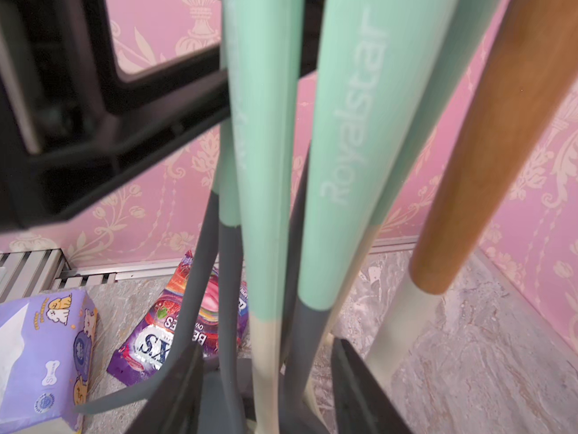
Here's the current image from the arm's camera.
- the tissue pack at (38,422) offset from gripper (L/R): 202mm left.
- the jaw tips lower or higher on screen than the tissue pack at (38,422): Higher.
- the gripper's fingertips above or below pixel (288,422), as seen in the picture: Above.
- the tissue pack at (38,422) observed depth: 264mm.
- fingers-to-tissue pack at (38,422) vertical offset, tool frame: 203mm down.
